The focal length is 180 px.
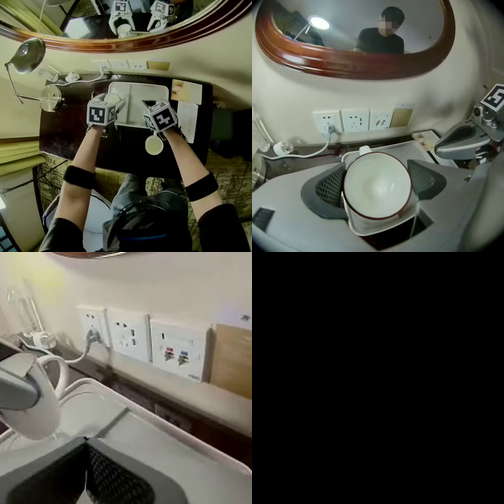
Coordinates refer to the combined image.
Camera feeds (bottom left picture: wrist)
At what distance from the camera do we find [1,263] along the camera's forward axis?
551 millimetres

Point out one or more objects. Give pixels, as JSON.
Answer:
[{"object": "cup", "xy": [37, 419]}]

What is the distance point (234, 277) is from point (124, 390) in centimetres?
27.4

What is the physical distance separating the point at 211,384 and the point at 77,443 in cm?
22.5

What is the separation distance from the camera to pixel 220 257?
0.512 ft

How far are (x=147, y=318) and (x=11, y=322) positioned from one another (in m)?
1.029

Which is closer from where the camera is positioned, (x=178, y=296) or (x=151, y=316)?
(x=178, y=296)

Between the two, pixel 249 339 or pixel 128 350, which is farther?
pixel 128 350

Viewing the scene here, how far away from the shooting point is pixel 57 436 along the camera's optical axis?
26.2 cm

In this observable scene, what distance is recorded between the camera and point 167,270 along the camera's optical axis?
0.660 ft

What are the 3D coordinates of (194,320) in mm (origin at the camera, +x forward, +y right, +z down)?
(223, 92, -71)

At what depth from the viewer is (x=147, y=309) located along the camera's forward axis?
25.9 centimetres

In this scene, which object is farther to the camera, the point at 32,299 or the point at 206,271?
the point at 32,299

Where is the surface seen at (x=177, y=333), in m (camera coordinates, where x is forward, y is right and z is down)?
(0.247, 0.074, -0.060)

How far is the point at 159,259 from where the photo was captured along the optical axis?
19.8 cm

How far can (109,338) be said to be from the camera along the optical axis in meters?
0.355

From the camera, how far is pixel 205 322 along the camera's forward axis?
214 millimetres

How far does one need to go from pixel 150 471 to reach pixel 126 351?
276 mm
